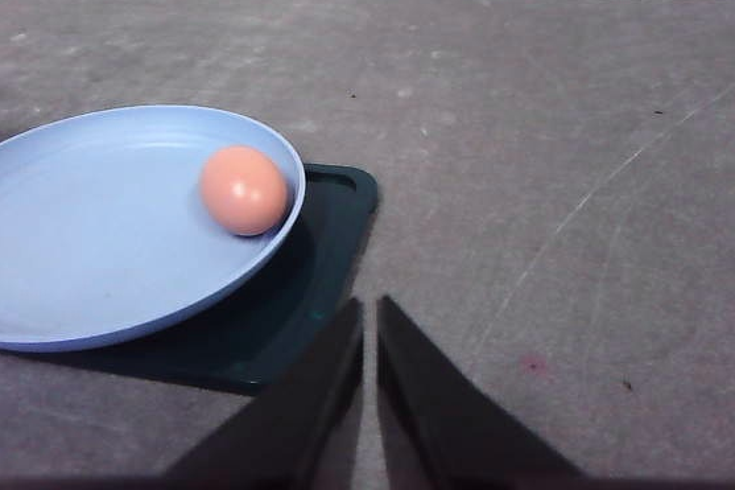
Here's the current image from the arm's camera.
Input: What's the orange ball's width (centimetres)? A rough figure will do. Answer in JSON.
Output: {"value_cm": 4}
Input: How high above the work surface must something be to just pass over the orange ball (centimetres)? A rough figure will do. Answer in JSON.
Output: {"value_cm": 5}
